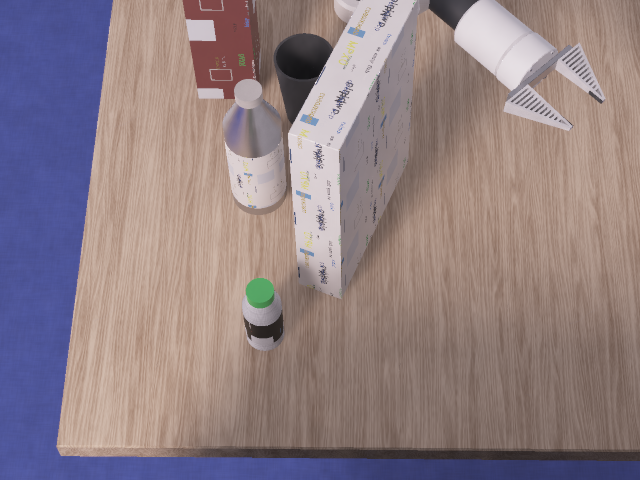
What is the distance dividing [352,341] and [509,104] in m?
0.32

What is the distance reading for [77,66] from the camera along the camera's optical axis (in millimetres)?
2712

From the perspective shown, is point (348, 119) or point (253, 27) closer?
point (348, 119)

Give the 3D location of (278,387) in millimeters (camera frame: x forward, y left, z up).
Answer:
(1447, 45, -162)

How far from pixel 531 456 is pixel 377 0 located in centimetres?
51.0

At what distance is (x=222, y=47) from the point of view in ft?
5.12

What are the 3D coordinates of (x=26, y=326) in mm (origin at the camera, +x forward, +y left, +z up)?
(2409, 535, -158)

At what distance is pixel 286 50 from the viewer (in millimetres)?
1566

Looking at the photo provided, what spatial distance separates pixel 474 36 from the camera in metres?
1.40

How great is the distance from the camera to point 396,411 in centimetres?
142.9

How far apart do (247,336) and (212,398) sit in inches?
3.11

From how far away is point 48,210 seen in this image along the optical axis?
2536 millimetres

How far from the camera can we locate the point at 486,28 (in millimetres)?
1392

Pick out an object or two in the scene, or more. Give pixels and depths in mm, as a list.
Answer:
- bottle (255, 151): 1447 mm

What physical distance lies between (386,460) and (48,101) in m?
1.02

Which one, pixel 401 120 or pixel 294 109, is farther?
pixel 294 109

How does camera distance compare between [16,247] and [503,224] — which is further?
[16,247]

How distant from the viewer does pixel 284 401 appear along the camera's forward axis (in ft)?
4.72
